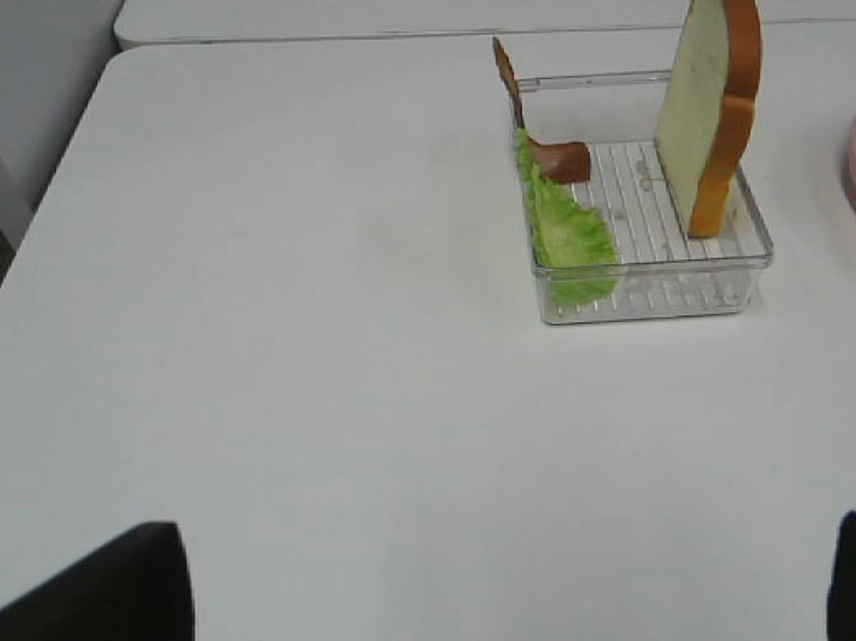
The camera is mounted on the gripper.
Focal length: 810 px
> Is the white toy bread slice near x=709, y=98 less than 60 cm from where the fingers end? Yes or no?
yes
